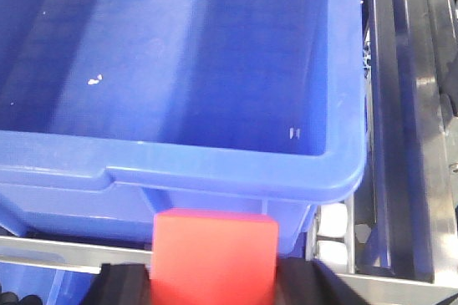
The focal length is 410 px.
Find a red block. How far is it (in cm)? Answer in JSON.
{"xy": [213, 275], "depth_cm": 10.8}
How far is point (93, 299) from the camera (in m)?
0.092
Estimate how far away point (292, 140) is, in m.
0.385
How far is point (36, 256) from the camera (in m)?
0.379
